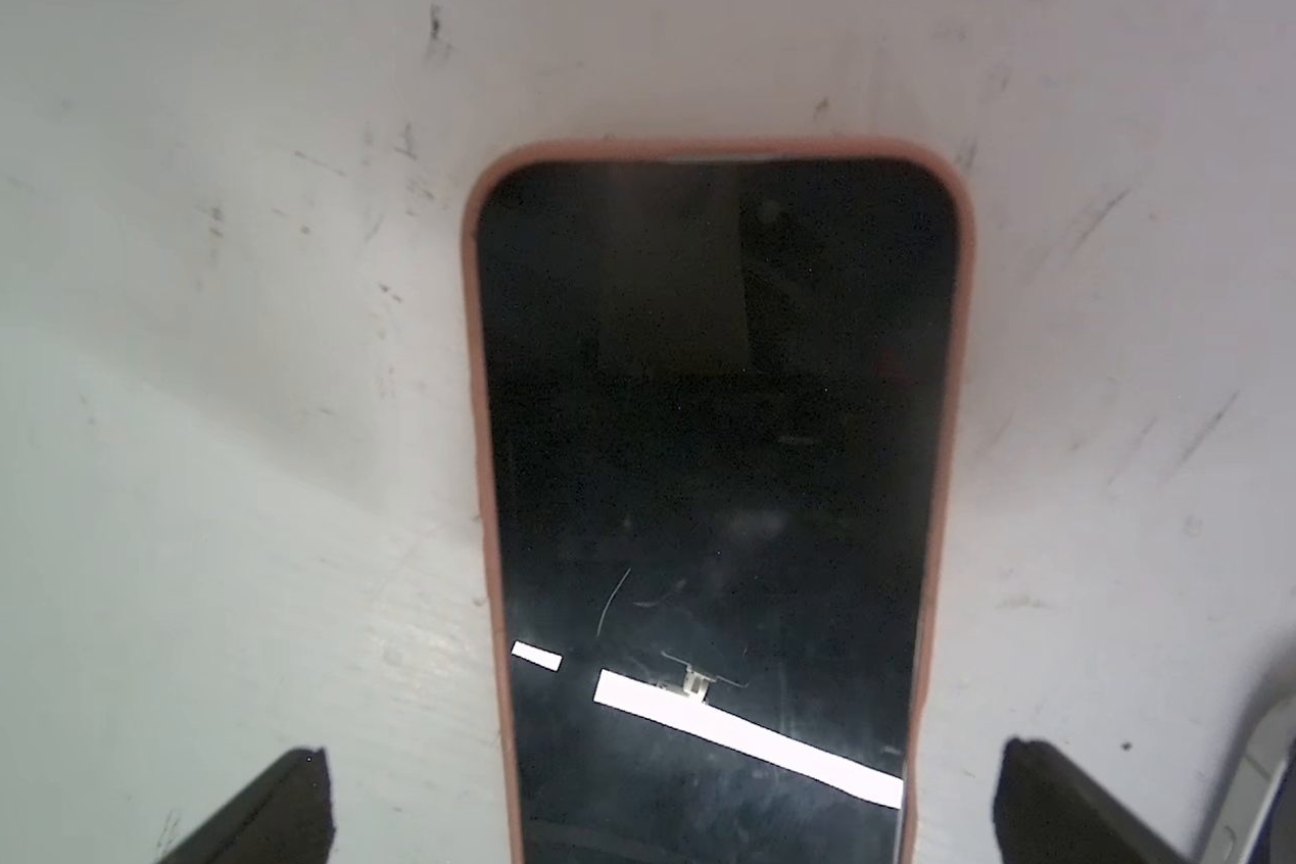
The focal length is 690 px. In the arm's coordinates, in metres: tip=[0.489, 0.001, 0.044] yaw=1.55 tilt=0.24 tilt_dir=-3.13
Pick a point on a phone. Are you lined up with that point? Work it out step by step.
Phone: pixel (719, 297)
Going straight down, the gripper lands at: (671, 673)
Error right in the picture ~ 0.007 m
Error up in the picture ~ 0.060 m
Picture right, in the arm's axes = (cos(yaw), sin(yaw)) = (cos(1.55), sin(1.55)) = (0.021, 1.000)
Picture up, in the arm's axes = (-sin(yaw), cos(yaw)) = (-1.000, 0.021)
Move = error right * picture right + error up * picture up = 0.007 * (0.021, 1.000) + 0.060 * (-1.000, 0.021) = (-0.060, 0.008) m
New position = tip + move = (0.489, 0.001) + (-0.060, 0.008) = (0.429, 0.009) m
Length of the move = sqrt((-0.060)**2 + 0.008**2) = 0.061 m
Lined up (within 0.02 m)? 0.061 >= 0.02, so no
